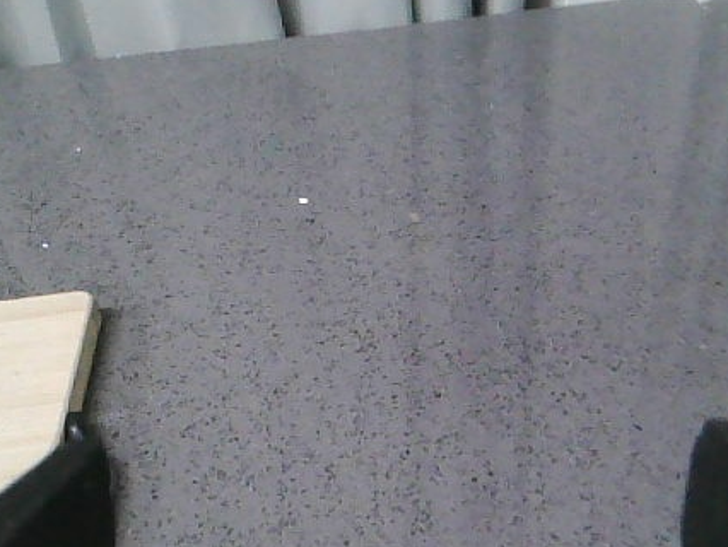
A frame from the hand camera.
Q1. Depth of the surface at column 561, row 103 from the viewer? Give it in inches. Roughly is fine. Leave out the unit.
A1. 23

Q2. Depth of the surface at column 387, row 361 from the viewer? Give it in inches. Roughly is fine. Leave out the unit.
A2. 16

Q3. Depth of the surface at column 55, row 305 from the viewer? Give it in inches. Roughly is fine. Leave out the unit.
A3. 17

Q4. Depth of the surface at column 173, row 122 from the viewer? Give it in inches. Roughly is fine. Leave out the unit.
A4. 24

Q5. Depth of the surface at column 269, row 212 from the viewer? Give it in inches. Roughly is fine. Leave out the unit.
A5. 20

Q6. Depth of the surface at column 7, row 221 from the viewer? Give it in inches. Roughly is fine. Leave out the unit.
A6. 21

